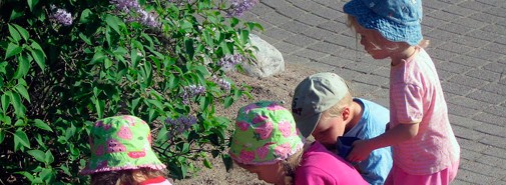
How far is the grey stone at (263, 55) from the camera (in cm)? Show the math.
Endpoints: (255, 34), (255, 77)
True span ≈ 30.1 cm
Apparent span = 77 - 34 = 43 px
Focal length ≈ 960 px
Distance = focal length * true span / apparent span = 960 * 30.1 / 43 = 672.0 cm
